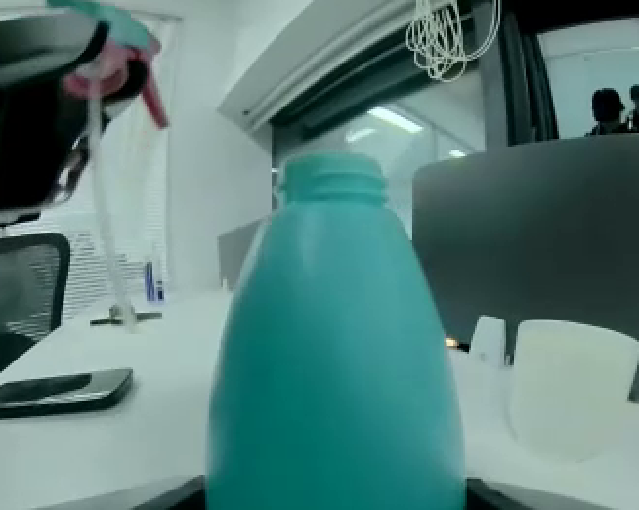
What's the range from the camera to the spot at 589,270? A rough figure will do. Reply in plain English. Answer: Approximately 22 centimeters.
Compute the norm of the vector from the spot at 499,471 to the spot at 360,122. A rough figure will do. Reply in plain English. Answer: Around 168 centimeters.
What's the camera's distance to the spot at 212,155? A rough figure will do. Reply in plain English. Answer: It's about 162 centimeters away.
